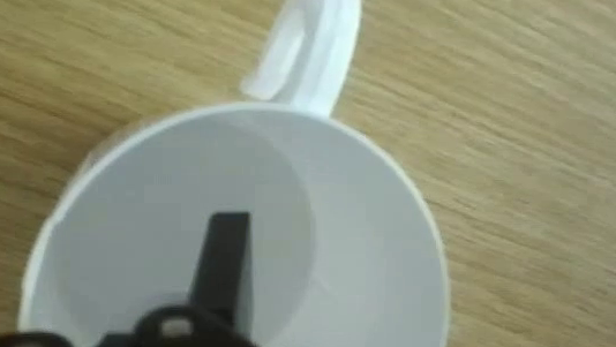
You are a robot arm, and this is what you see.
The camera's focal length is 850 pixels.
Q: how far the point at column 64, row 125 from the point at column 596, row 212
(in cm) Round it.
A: Just about 15 cm.
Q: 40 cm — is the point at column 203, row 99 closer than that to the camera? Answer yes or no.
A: yes
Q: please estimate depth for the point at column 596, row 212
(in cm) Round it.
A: 24 cm.
